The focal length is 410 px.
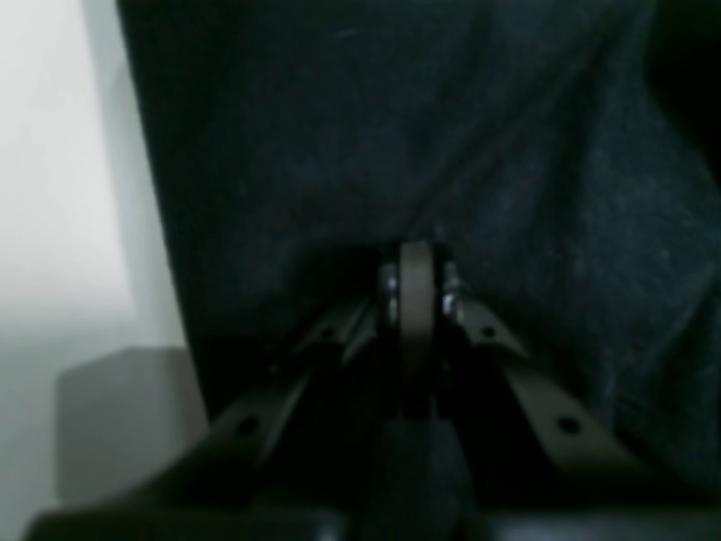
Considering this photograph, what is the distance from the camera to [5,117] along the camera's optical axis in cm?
12.4

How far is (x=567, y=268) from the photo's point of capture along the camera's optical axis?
136 mm

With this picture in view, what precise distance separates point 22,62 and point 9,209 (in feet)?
0.133

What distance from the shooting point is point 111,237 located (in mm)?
131

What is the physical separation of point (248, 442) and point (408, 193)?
0.308 ft

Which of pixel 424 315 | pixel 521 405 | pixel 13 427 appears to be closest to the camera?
pixel 521 405

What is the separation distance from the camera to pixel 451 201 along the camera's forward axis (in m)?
0.135

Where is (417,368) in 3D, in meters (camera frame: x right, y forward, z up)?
(0.014, 0.098, -0.024)

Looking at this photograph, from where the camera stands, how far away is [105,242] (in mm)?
132

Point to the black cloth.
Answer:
[523,188]

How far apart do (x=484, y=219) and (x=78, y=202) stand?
12.4cm

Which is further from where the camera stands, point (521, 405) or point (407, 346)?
point (407, 346)

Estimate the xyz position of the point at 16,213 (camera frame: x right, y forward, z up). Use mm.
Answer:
(-97, 128, 16)

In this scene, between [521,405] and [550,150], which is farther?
[550,150]

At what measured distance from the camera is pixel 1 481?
13.4 cm

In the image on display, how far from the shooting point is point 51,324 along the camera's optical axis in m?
0.132

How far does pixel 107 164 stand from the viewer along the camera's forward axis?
5.07 inches

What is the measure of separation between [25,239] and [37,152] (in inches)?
0.99
